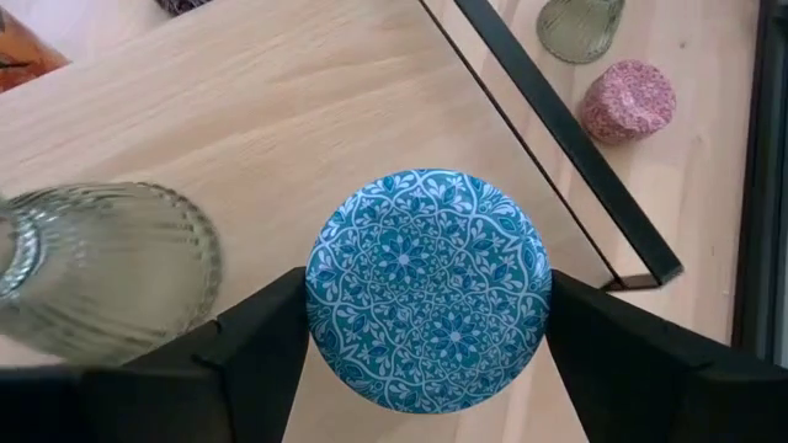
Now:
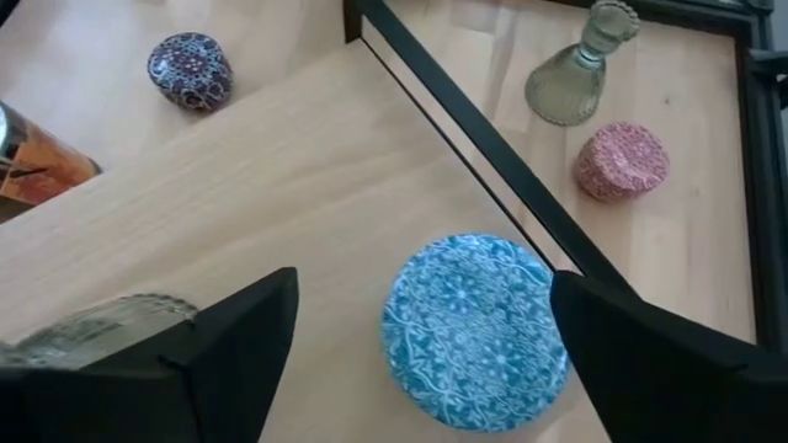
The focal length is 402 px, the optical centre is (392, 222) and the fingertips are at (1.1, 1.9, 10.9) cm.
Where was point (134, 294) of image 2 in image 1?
[125, 181]
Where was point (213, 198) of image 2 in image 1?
[205, 91]
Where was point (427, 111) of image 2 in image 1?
[437, 16]
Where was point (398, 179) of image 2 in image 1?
[402, 84]
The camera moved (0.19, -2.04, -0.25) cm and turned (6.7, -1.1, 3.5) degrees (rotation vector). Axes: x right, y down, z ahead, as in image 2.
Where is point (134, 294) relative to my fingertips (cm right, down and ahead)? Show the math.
Match in image 1: (125, 181)
Lens distortion: small
With the camera's turn undone = (125, 181) rotated by (-6.7, 1.1, -3.5) degrees = (136, 244)
Parallax in y = 244 - 294 = -50 px
Pixels from centre = 244 - 222 = 22 px
Depth = (focal length * move down - pixels from centre * move ahead) / parallax = (402 * (-2.04) - 22 * (-0.25)) / (-50) = (-820.08 - (-5.5)) / (-50) = -814.58 / (-50) = 16.3 cm
Right of the camera ~ -10.6 cm
Down from the camera ~ 3.0 cm
Offset = (right, down, depth) - fingertips = (-10.6, 3.0, 16.3) - (1.1, 1.9, 10.9) = (-11.7, 1.1, 5.4) cm
Is that point where the fingertips would close? no
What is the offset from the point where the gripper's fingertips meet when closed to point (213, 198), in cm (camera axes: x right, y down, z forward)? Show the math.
Match in image 1: (205, 91)
Lens distortion: small
With the camera's turn undone = (205, 91) rotated by (-6.7, 1.1, -3.5) degrees = (214, 153)
Parallax in y = 153 - 198 = -45 px
Pixels from centre = 153 - 222 = -69 px
Depth = (focal length * move down - pixels from centre * move ahead) / parallax = (402 * (-2.04) - (-69) * (-0.25)) / (-45) = (-820.08 - 17.25) / (-45) = -837.33 / (-45) = 18.6 cm
Right of the camera = (x - centre x) * depth / focal length = (213 - 392) * 18.6 / 402 = -8.3 cm
Down from the camera = (y - centre y) * depth / focal length = (198 - 222) * 18.6 / 402 = -1.1 cm
Offset = (right, down, depth) - fingertips = (-8.3, -1.1, 18.6) - (1.1, 1.9, 10.9) = (-9.4, -3.0, 7.7) cm
Is that point where the fingertips would close? no
